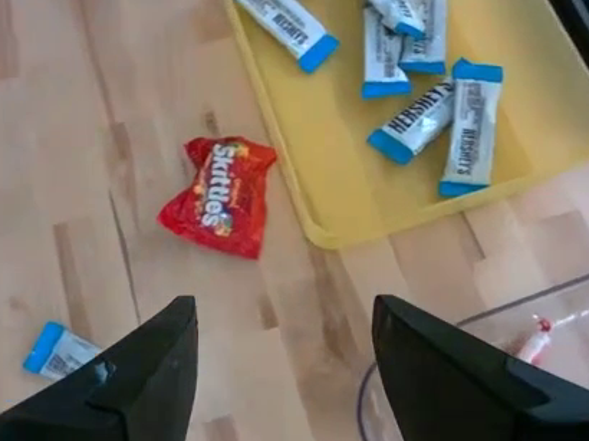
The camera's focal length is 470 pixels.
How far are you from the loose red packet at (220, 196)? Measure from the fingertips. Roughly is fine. 21 cm
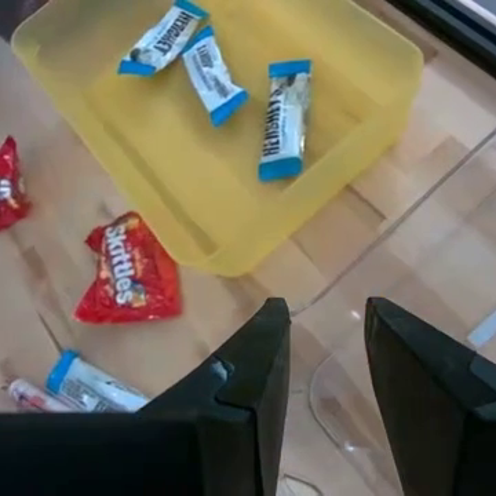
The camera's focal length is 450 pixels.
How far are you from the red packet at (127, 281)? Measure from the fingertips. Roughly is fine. 23 cm
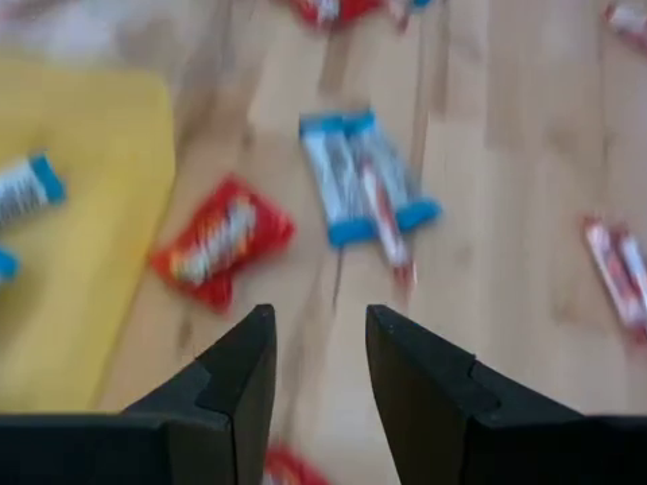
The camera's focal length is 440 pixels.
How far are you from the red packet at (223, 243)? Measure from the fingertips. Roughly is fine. 16 cm
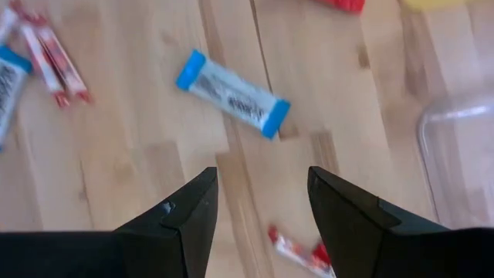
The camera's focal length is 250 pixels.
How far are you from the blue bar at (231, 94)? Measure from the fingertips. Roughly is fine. 11 cm
